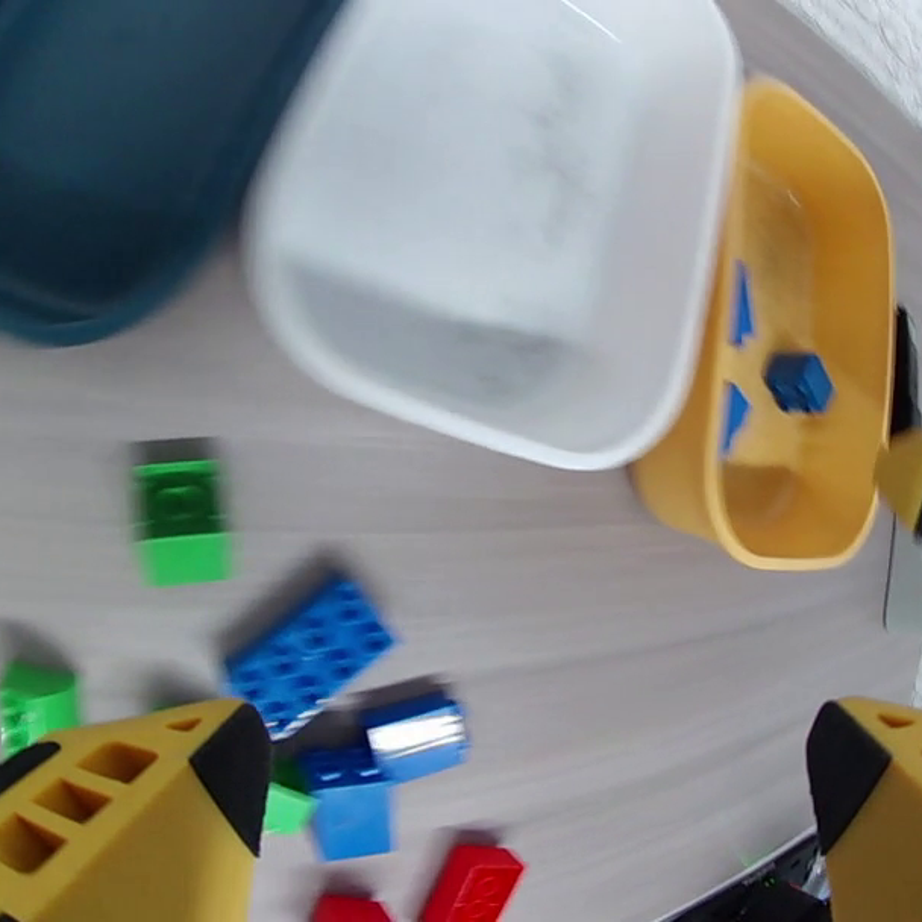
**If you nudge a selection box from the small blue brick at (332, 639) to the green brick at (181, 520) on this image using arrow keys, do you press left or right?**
left

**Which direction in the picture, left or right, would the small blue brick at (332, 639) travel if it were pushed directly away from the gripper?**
left

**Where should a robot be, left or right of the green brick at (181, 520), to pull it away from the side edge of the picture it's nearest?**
right

